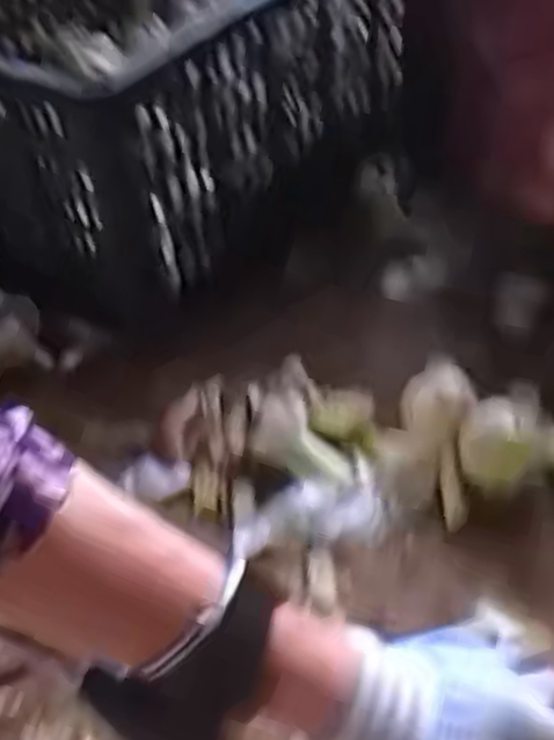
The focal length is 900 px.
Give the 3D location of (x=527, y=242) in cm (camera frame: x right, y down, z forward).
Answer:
(23.5, -12.0, 86.9)

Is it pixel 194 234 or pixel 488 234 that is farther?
pixel 488 234

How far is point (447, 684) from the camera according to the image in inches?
14.79

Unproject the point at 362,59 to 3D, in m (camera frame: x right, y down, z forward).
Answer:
(0.079, -0.288, 0.843)

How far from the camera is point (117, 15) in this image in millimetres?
893

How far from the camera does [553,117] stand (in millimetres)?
715

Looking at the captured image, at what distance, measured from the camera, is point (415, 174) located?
886mm

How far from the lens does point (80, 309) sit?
74.9cm

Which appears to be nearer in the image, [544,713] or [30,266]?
[544,713]

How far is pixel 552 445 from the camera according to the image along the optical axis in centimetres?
58.9

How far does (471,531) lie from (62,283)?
38.5 cm

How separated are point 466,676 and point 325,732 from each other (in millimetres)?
67

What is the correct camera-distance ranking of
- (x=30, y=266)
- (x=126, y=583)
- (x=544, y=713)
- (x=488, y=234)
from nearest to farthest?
(x=126, y=583)
(x=544, y=713)
(x=30, y=266)
(x=488, y=234)

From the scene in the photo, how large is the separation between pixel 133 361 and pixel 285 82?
25.8 cm

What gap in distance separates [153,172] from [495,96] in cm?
32.7

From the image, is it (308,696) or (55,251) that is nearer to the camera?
(308,696)

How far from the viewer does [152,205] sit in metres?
0.654

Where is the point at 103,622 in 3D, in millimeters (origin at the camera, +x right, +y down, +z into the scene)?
(-67, 97, 346)

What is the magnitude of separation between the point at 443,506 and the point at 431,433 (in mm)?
49

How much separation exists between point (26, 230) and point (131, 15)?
294 mm

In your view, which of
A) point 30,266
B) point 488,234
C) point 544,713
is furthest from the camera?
point 488,234

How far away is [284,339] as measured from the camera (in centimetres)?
69.6

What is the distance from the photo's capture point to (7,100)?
2.059 ft
